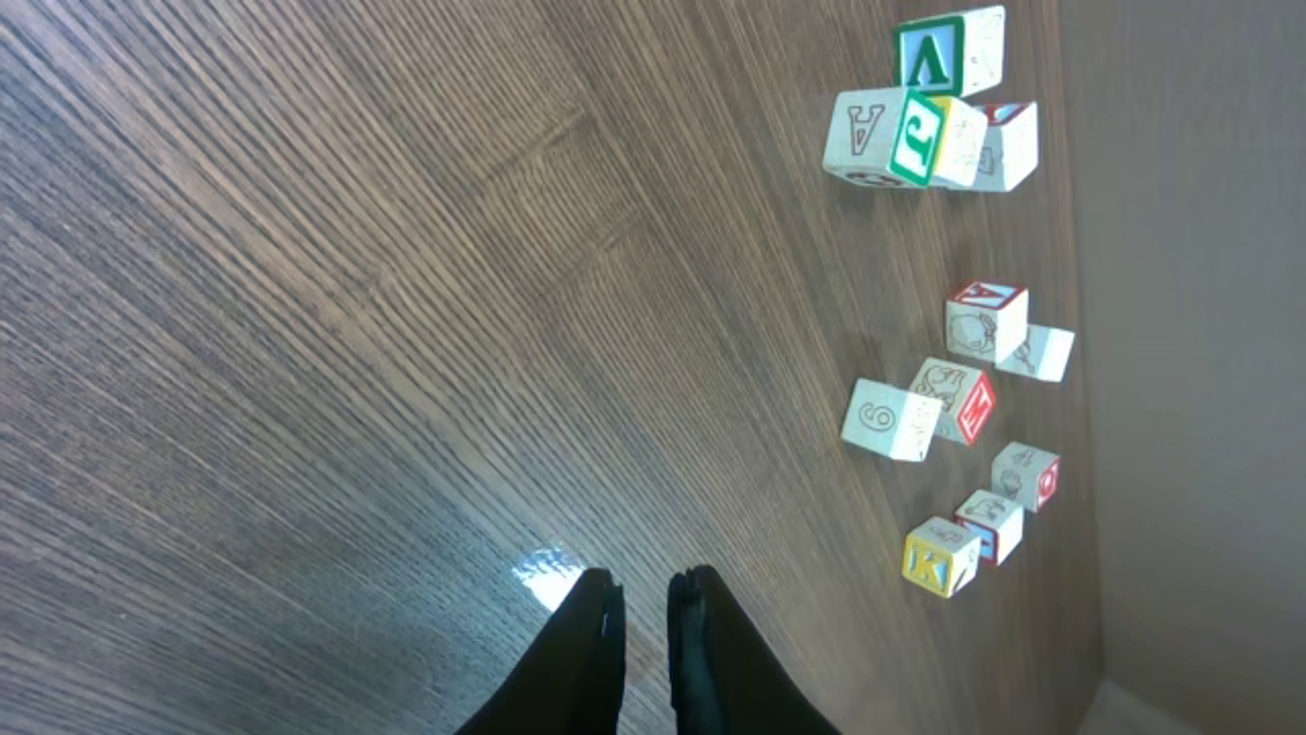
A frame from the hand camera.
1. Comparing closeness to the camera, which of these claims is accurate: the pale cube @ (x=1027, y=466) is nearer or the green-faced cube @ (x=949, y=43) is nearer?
The green-faced cube is nearer
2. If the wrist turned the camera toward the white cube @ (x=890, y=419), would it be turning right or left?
Right
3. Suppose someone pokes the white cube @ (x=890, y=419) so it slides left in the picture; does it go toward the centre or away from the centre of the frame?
Toward the centre
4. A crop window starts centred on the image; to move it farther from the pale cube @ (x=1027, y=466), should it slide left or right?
Left
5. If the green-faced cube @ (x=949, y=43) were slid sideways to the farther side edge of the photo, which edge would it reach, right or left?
Left
